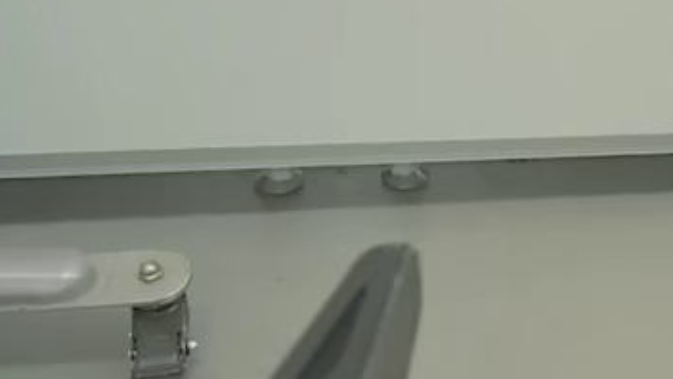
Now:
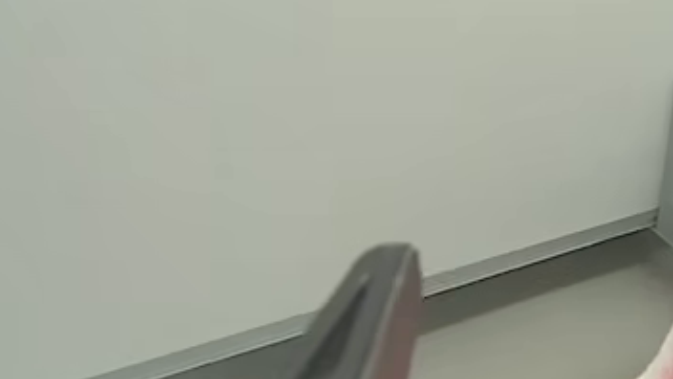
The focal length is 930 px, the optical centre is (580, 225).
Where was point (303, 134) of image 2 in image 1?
out of view
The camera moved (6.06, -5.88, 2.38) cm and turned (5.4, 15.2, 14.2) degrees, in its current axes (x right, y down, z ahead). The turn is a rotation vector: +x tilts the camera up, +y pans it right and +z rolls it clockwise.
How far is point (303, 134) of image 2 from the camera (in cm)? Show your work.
Match in image 1: out of view, so can't triangulate
Depth by eye ≈ 65.6 cm
